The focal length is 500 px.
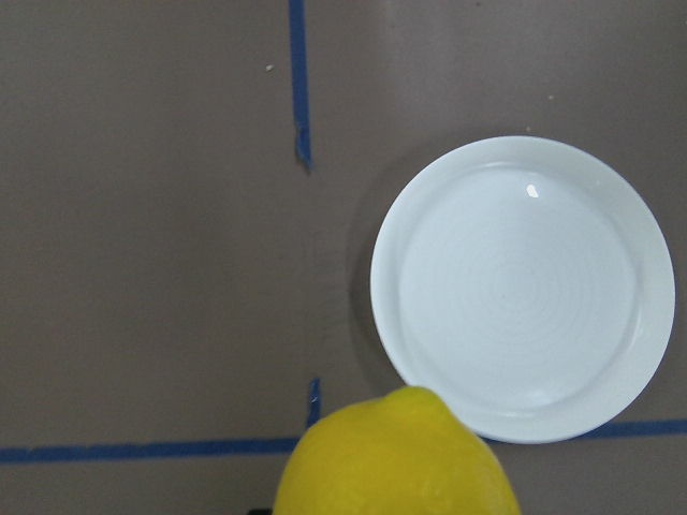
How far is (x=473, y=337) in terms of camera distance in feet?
1.024

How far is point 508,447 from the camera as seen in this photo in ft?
1.022

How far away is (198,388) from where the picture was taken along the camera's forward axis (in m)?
0.303

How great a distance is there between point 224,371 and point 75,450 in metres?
0.098

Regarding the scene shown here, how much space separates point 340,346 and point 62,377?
0.551 feet

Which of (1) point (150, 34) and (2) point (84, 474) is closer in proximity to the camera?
(2) point (84, 474)

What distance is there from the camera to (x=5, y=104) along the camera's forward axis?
308 millimetres

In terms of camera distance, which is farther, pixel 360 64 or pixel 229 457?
pixel 360 64

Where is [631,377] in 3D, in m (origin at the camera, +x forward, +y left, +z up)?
(0.309, -0.178, -0.072)

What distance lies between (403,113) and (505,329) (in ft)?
0.501

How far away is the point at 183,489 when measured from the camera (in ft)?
0.978

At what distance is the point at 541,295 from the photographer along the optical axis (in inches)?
12.43

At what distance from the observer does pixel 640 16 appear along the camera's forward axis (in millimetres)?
338

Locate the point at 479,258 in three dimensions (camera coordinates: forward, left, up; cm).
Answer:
(31.5, -8.5, 0.2)

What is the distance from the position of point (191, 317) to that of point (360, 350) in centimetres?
10.6

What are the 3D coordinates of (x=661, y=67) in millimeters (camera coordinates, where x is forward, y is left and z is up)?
(336, -215, 131)

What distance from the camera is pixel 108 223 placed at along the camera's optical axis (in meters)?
0.307

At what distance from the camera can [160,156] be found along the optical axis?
312mm

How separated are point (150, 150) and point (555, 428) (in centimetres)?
30.2

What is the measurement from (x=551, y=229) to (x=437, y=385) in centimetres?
12.3

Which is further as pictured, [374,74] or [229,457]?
[374,74]
